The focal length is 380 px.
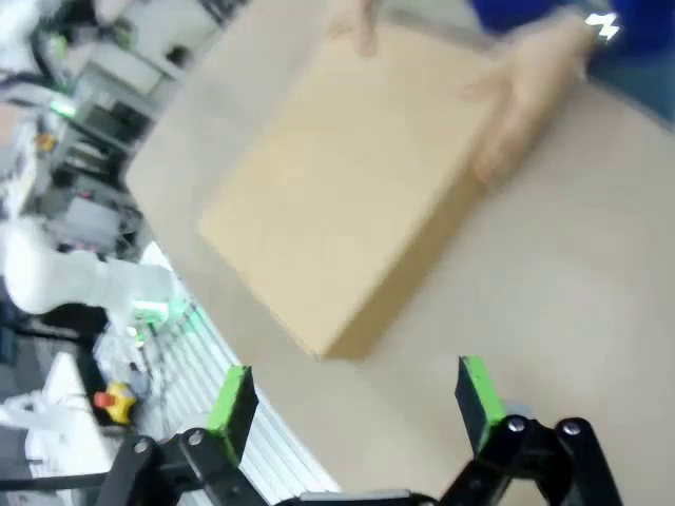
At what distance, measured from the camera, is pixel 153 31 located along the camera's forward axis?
2933 millimetres

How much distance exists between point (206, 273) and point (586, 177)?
1.821ft

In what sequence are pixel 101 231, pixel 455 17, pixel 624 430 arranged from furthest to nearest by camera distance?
pixel 101 231 → pixel 455 17 → pixel 624 430

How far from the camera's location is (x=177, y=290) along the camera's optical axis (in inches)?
31.85

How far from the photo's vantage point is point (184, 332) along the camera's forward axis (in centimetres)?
78.0

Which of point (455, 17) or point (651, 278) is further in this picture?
point (455, 17)

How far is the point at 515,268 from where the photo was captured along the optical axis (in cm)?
38.1

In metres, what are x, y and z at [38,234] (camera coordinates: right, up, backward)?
(-0.567, 0.049, -0.562)

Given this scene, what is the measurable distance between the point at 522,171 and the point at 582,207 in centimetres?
8.1

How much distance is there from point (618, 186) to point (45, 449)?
4.920 feet

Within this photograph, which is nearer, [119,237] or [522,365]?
[522,365]

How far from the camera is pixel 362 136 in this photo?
1.261ft

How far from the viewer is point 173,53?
8.388 feet

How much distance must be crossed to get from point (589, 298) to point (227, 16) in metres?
2.448

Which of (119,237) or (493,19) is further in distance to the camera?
(119,237)

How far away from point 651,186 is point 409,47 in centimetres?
31.9

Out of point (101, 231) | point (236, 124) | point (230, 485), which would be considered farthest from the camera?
point (101, 231)

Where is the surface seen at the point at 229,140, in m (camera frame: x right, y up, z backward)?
(-0.195, 0.214, -0.640)

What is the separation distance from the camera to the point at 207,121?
0.690 metres

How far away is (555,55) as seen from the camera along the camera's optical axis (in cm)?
28.4

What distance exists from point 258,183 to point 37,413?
99.8cm

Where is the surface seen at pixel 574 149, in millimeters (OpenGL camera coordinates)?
(273, 129, -371)

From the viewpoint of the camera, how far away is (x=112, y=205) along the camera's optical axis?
2.104 meters
